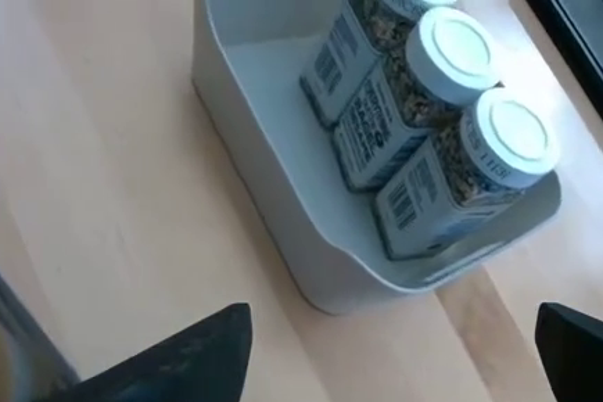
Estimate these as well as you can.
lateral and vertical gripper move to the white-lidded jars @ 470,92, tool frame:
right: 1.5 inches / up: 2.0 inches
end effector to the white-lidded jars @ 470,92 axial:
4.3 inches
